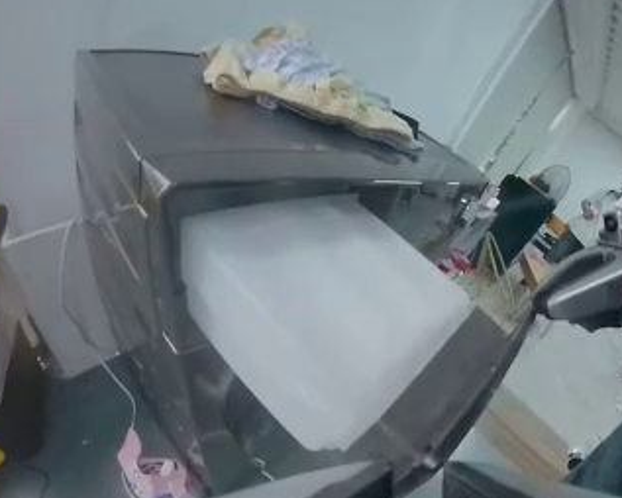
How far is it from pixel 169,481 over to pixel 471,100?
(A) 109 cm
(B) 232 cm
(C) 51 cm
(D) 492 cm
Answer: B
How far is it from pixel 183,146 over to pixel 564,389?
(A) 130 cm
(B) 278 cm
Answer: B
How far is it from pixel 399,77 over to pixel 560,461?
(A) 230 cm
(B) 393 cm
(C) 135 cm
Answer: A
Is pixel 399,77 or is pixel 169,481 the farther one from the camera?
(A) pixel 169,481
(B) pixel 399,77
Answer: B
